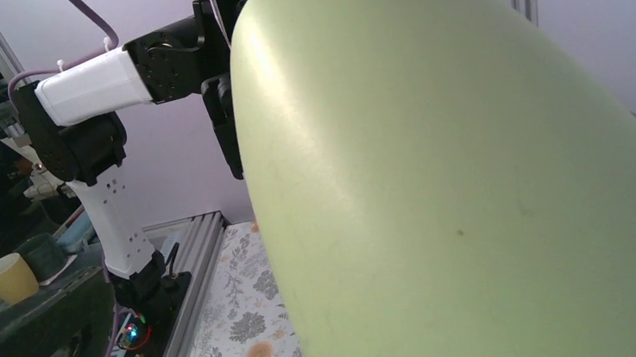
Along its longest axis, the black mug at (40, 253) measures 11 centimetres.
